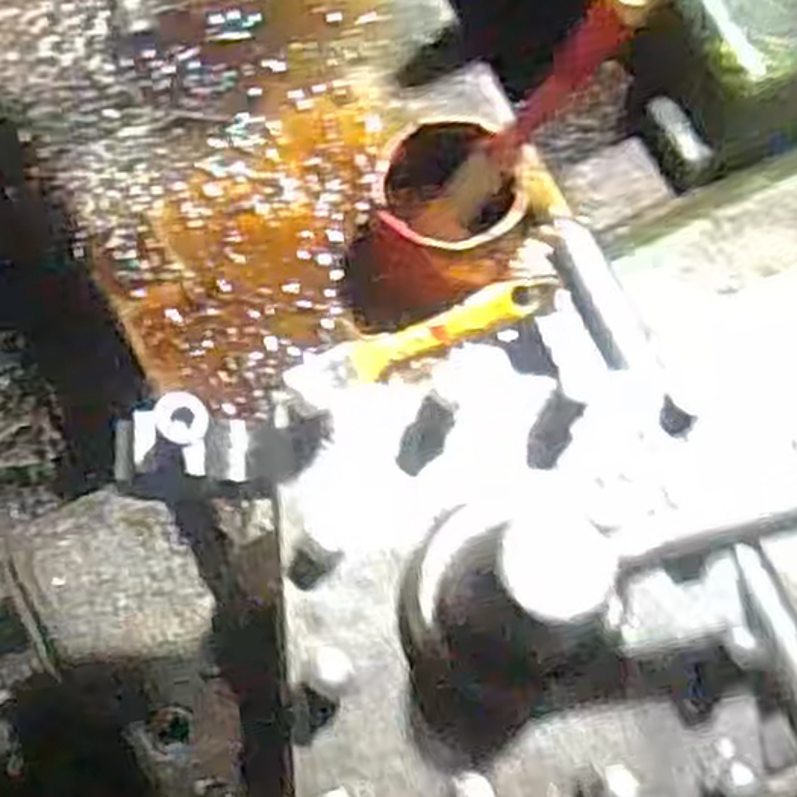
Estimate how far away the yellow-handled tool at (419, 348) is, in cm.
52.0
